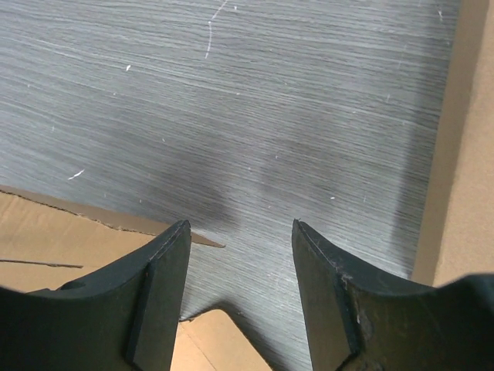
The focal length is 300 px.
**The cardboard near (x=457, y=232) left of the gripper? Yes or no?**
No.

